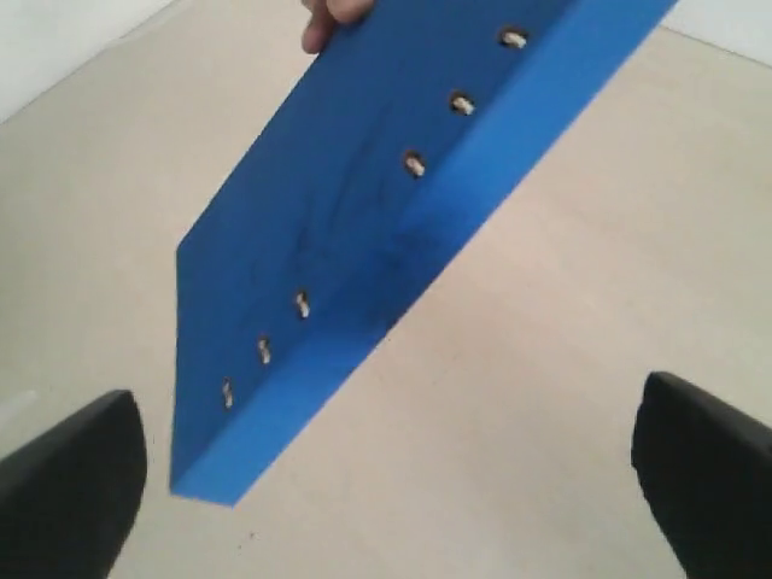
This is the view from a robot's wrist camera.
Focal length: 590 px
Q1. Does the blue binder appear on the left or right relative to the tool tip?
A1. right

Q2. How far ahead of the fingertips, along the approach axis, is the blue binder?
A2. 4.8 cm

